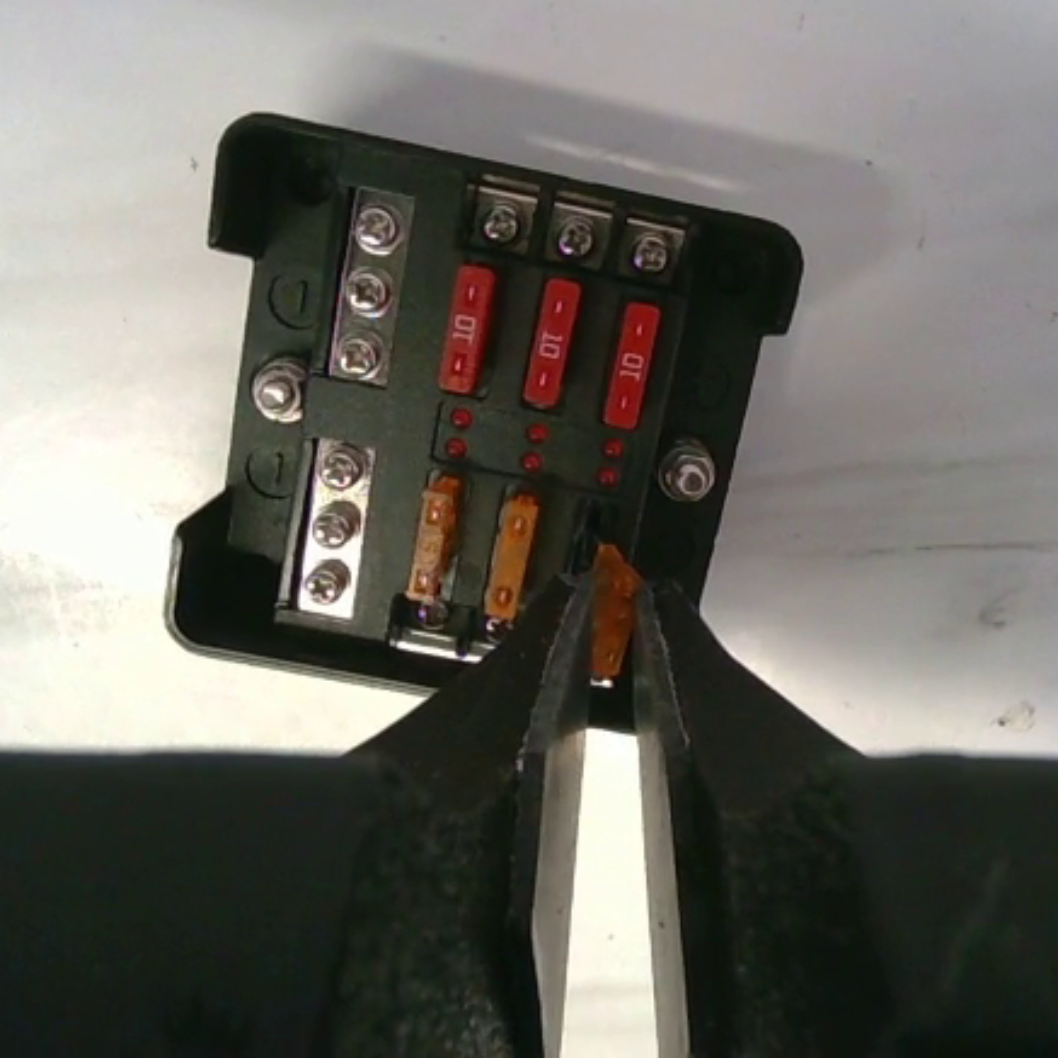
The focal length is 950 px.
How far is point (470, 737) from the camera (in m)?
0.08
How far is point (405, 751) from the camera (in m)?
0.08
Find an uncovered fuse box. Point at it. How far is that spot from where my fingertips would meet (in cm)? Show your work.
Where the fingertips would meet: at (593, 598), depth ≈ 14.9 cm
Uncovered fuse box: at (502, 357), depth ≈ 15.1 cm
Forward = object depth - fingertip depth = 15.1 - 14.9 = 0.2 cm
Right of the fingertips ≈ -1.5 cm
Down from the fingertips ≈ -3.8 cm
Straight-line distance = √(forward² + right² + down²) = √(0.2² + (-1.5)² + (-3.8)²) = 4.1 cm
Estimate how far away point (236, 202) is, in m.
0.14
